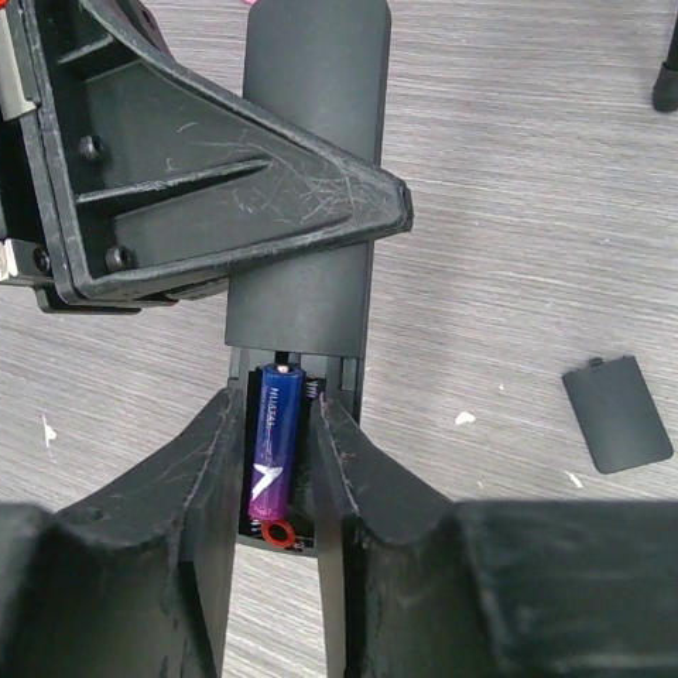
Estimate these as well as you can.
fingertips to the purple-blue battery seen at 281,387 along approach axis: 6mm
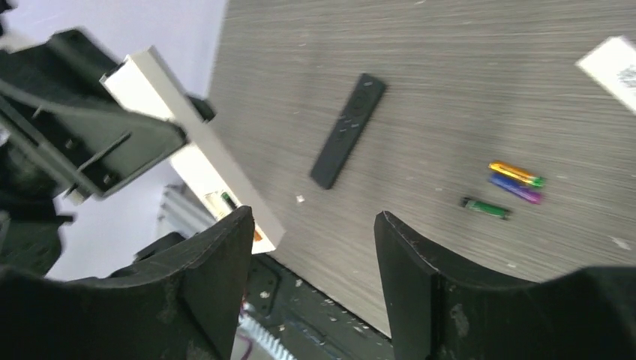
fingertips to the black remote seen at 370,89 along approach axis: 246mm
